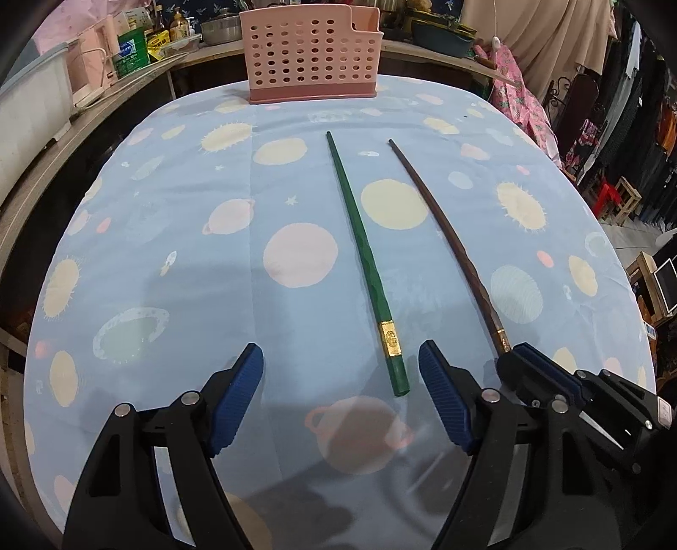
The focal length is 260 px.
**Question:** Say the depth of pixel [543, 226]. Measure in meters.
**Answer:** 0.193

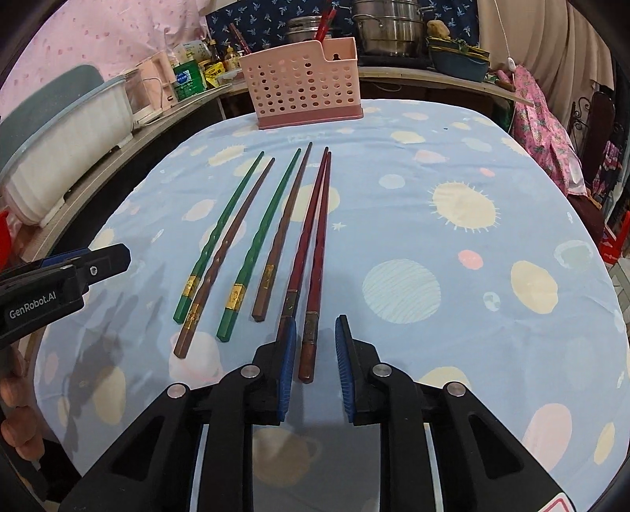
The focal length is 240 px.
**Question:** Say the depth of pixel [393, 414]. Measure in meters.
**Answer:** 0.058

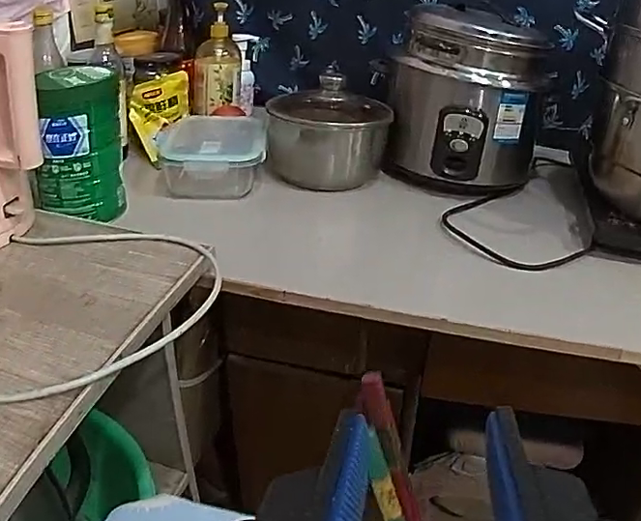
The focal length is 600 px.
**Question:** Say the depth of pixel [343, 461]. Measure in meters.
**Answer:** 0.103

